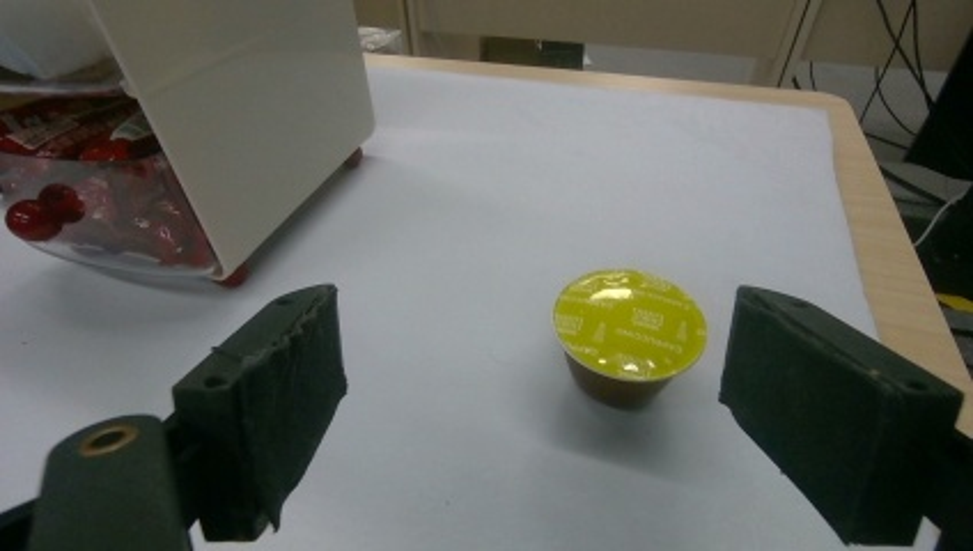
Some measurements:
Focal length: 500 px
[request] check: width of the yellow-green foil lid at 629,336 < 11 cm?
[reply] Yep
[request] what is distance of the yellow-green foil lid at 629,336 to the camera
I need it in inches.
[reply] 6.6
